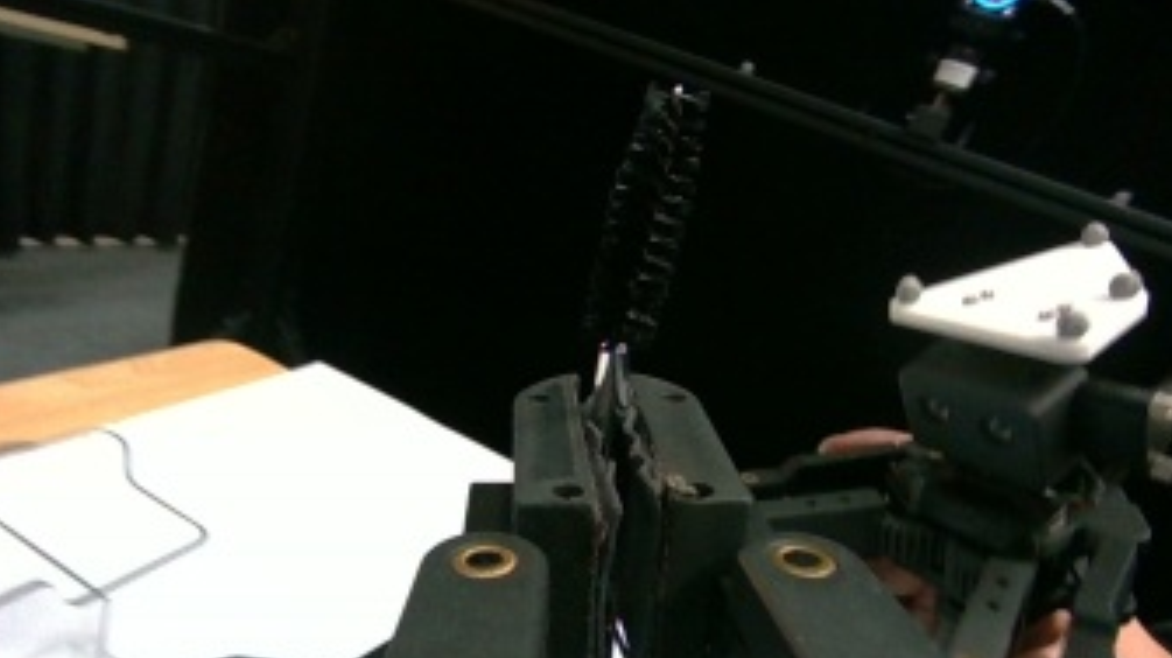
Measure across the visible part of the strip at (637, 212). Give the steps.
Physical span ~ 1.1 cm
Edges: (605, 205), (687, 225)
Span in the image = sqrt((687 - 605)**2 + (225 - 205)**2) = 84 px
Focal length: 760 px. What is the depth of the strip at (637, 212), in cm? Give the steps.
Distance from the camera = focal length * physical span / span in the image = 760 * 1.1 / 84 = 10.0 cm
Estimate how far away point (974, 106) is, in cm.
98.6
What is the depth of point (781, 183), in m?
1.096
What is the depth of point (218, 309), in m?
1.471
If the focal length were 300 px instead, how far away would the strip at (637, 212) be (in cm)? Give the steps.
Distance from the camera = focal length * physical span / span in the image = 300 * 1.1 / 84 = 3.9 cm
